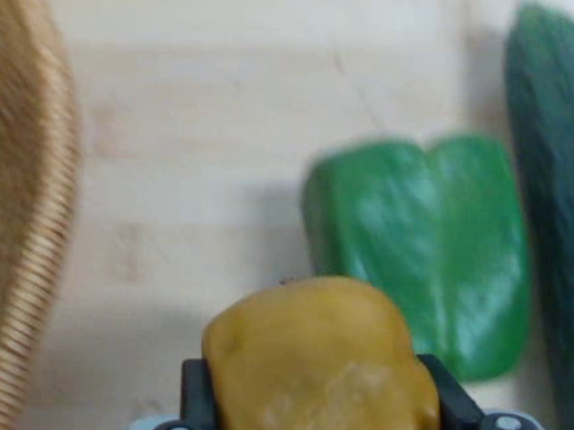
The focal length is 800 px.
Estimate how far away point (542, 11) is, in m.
0.29
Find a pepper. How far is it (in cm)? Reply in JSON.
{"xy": [406, 220], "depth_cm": 23.8}
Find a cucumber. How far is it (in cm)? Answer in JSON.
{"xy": [554, 60], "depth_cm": 28.1}
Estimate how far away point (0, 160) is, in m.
0.31
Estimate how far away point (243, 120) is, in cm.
32.0
